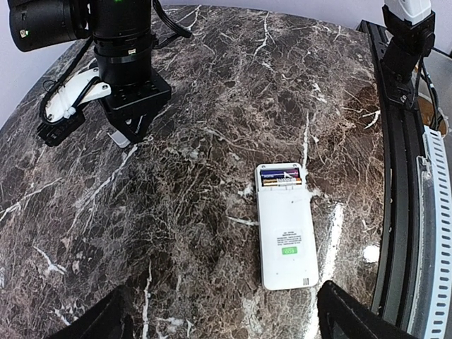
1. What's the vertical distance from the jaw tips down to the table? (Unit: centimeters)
14.3
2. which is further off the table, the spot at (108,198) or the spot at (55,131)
spot at (55,131)
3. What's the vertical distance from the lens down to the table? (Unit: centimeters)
25.0
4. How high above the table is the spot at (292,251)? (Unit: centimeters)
1.8
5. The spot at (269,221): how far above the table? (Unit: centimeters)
1.7
